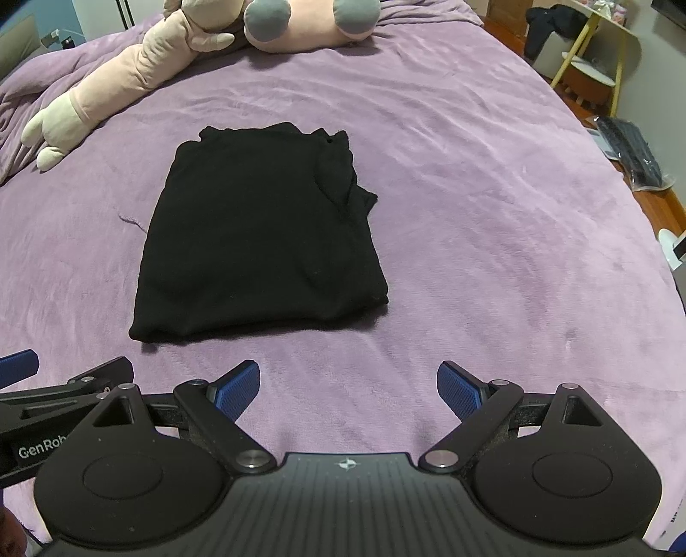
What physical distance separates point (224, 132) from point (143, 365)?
0.918 feet

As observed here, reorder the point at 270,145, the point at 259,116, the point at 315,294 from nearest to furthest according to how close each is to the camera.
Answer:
the point at 315,294 < the point at 270,145 < the point at 259,116

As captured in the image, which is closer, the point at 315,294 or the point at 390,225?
the point at 315,294

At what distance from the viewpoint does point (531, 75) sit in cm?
48.7

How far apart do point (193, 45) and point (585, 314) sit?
0.801 m

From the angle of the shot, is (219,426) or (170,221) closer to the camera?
(219,426)

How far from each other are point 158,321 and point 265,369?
0.100m

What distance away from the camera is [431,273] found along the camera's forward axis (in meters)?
0.271

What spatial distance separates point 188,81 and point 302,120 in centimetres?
37.1

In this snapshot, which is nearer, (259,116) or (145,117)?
(259,116)

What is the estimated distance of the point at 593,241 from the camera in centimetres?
27.7

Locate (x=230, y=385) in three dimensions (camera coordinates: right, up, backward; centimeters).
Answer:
(-4.0, -3.4, -10.3)

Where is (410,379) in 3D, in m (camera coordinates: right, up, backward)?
(0.048, -0.067, -0.228)

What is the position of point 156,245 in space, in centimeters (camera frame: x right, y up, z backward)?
(-18.1, 4.1, -26.7)

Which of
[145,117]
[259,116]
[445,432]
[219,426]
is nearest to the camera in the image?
[219,426]

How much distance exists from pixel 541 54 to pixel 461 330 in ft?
7.318

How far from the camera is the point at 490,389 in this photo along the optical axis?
0.316ft

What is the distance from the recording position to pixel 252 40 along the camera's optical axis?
483 mm

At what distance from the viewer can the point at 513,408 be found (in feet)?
0.246

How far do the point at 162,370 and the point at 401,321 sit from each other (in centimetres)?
20.7

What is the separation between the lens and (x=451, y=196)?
1.033ft

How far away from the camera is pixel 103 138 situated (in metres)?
0.455

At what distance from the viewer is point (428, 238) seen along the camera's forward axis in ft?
0.950
